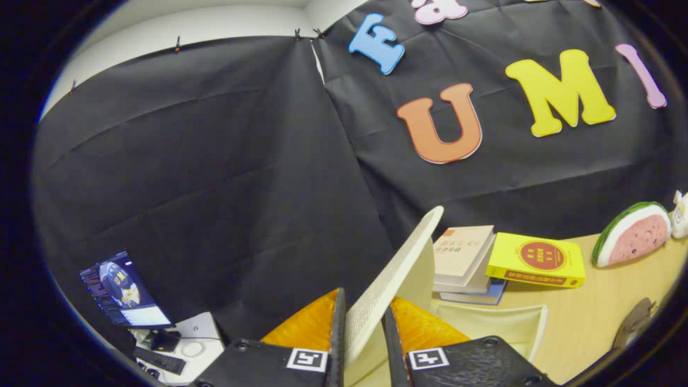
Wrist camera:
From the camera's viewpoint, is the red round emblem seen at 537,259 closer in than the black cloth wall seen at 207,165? Yes
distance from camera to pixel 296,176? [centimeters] It's roughly 91.3 cm from the lens.
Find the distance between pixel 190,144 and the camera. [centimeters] Maybe 70.4 cm.
